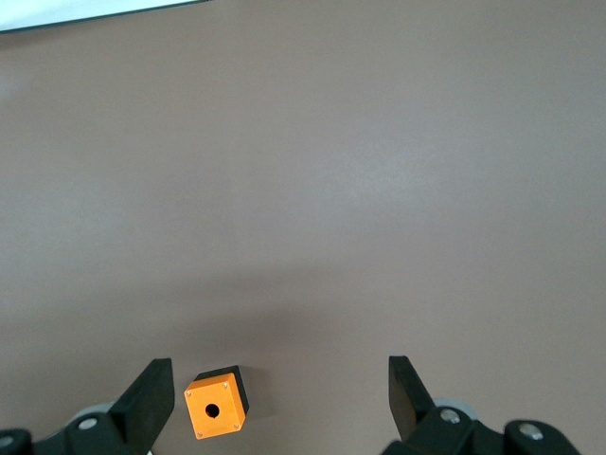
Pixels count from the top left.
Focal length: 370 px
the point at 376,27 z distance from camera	57.1 cm
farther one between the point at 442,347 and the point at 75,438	The point at 442,347
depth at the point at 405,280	59.1 cm
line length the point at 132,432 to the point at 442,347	56.8 cm
